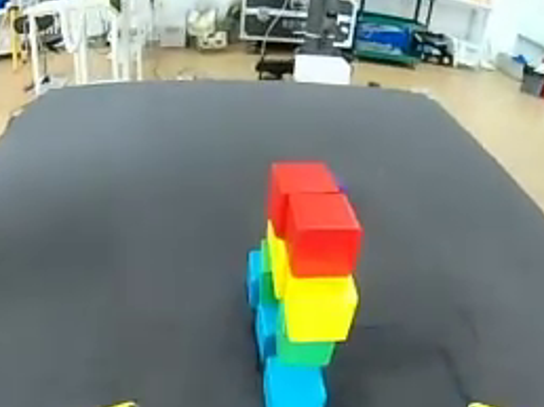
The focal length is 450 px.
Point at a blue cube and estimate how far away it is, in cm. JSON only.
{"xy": [294, 391], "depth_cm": 23.5}
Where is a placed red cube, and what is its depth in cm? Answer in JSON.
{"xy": [294, 176], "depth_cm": 23.3}
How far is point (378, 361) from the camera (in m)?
0.293
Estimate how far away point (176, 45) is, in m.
3.558
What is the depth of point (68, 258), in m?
0.328
